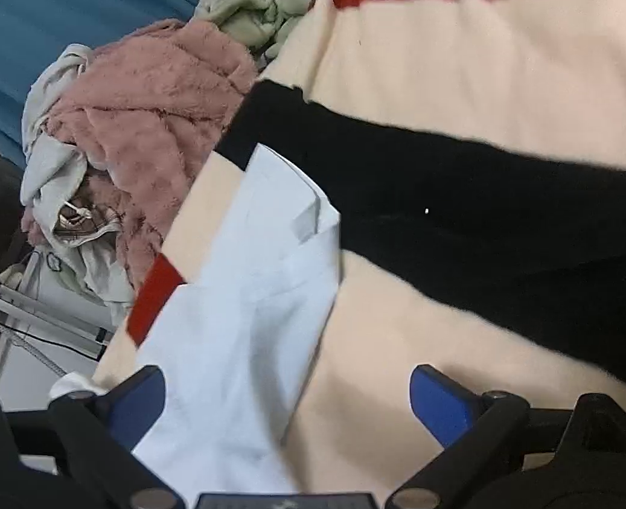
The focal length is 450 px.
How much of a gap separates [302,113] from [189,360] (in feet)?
0.685

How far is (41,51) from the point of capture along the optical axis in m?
1.195

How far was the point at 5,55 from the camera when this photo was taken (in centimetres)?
113.6

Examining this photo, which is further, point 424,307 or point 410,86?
point 410,86

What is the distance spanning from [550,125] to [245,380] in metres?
0.206

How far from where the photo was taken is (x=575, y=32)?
6.48 inches

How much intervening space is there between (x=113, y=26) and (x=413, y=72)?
4.690 ft

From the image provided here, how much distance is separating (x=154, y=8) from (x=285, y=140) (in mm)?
1356

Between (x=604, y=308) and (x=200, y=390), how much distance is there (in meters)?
0.241

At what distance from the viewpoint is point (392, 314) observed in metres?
0.195

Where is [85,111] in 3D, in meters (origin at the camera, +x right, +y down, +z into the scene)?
(-0.501, -0.323, 0.867)

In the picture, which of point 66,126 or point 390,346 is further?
point 66,126

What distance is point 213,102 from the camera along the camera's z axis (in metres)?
0.919

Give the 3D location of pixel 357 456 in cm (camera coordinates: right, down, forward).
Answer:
(1.9, 8.3, 17.1)

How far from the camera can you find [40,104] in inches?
39.23

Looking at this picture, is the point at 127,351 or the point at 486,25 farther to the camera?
the point at 127,351

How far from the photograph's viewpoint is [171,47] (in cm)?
92.6

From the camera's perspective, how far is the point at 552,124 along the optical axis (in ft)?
0.538

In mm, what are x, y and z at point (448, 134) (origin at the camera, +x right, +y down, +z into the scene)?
(70, -62, 218)

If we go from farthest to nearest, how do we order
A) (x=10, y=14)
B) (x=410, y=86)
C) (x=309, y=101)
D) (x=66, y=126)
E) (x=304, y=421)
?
1. (x=10, y=14)
2. (x=66, y=126)
3. (x=309, y=101)
4. (x=410, y=86)
5. (x=304, y=421)

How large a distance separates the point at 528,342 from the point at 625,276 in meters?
0.040

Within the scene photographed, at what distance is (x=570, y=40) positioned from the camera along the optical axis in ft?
0.548

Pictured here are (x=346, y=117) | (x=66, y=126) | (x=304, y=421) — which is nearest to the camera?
(x=304, y=421)
